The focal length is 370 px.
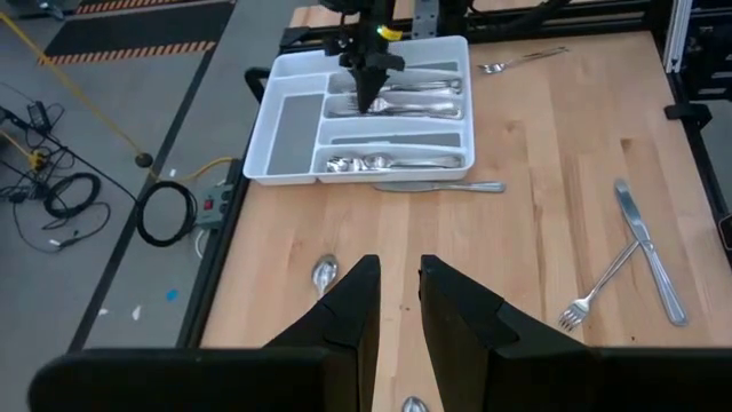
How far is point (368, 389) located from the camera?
7.3 centimetres

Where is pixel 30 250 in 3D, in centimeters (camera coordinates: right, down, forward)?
(-168.6, 20.1, 182.4)

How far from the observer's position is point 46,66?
2531 mm

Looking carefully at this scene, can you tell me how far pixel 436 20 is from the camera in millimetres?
762

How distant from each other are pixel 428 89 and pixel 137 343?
4.977 feet

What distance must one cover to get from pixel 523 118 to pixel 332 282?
16.76 inches

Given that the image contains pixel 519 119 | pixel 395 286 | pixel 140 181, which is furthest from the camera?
pixel 140 181

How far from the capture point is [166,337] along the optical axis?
1.469 m

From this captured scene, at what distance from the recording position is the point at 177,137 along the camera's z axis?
1983mm

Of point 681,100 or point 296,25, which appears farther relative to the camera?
point 296,25

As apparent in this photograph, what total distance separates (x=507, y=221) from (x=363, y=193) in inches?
9.19

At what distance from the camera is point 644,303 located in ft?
1.543

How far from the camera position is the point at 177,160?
1.901 m

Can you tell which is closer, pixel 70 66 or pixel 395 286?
pixel 395 286

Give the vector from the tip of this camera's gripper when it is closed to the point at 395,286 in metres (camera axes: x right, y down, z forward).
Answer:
(0.028, 0.094, 0.434)

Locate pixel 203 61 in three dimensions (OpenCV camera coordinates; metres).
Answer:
(-1.017, -0.909, 2.254)

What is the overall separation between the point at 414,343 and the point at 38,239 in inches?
86.21

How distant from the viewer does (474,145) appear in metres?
0.631

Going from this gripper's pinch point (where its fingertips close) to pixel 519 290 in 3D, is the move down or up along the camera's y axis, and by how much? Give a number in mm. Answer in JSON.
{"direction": "down", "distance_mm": 92}

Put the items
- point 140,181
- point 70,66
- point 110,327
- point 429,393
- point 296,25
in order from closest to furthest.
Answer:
point 429,393 → point 296,25 → point 110,327 → point 140,181 → point 70,66

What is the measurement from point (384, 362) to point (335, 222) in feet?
0.753

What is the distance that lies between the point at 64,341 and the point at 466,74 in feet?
6.194

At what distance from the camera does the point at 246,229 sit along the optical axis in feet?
2.093

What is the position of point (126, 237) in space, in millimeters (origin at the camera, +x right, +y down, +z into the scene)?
(-1150, 132, 1741)

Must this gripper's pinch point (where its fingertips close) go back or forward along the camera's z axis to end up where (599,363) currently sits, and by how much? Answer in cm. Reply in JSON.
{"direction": "back", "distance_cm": 7.4}

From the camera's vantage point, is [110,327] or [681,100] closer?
[681,100]

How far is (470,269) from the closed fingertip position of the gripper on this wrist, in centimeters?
45.1
